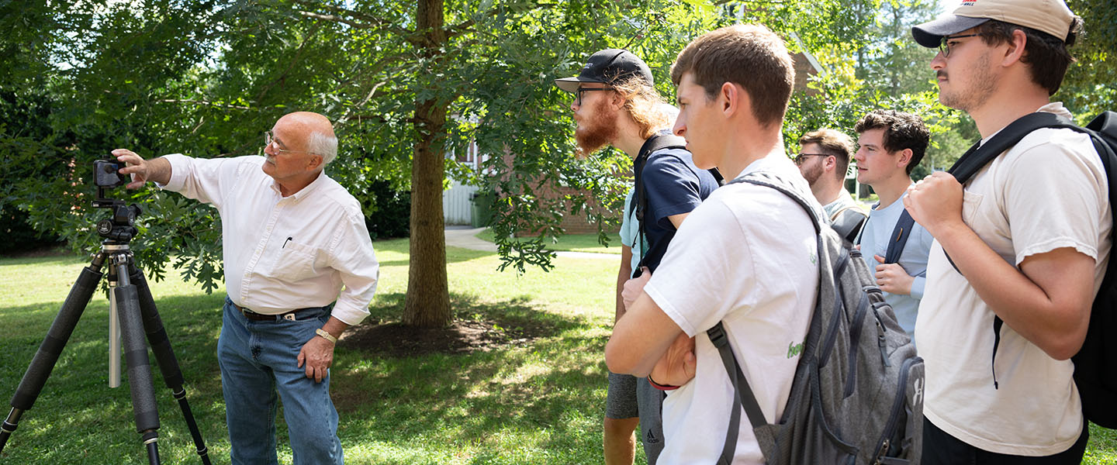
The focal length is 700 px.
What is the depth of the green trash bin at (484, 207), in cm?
534.8
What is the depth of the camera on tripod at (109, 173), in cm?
285.2
